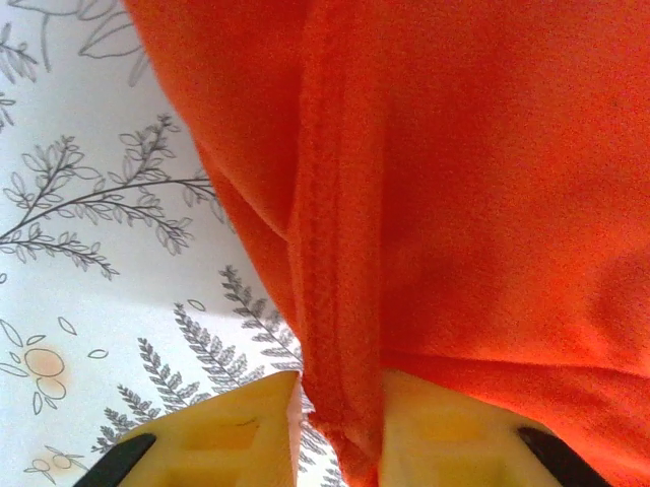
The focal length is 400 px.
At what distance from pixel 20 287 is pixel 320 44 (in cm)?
10.9

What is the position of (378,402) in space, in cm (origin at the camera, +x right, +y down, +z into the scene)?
(1.0, 3.3, 8.2)

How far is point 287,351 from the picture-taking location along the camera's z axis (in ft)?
0.373

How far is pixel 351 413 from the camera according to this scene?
84mm

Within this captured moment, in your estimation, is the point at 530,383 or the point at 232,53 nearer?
the point at 232,53

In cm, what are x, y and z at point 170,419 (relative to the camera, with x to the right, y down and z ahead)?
(-2.8, 3.1, 6.9)

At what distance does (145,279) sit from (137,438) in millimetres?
55

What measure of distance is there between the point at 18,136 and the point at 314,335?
0.089 meters

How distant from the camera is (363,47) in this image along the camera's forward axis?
3.13 inches

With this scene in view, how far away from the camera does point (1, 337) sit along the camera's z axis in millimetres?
121

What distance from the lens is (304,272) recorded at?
86 mm

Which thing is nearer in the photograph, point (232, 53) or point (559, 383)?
point (232, 53)

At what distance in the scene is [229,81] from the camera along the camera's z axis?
8.2 cm

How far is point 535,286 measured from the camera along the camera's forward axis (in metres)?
0.094

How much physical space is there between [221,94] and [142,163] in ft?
0.100

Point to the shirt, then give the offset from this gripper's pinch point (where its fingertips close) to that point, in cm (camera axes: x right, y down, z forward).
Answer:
(335, 305), offset (0.0, -2.1, -0.9)

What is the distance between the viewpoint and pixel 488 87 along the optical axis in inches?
3.25
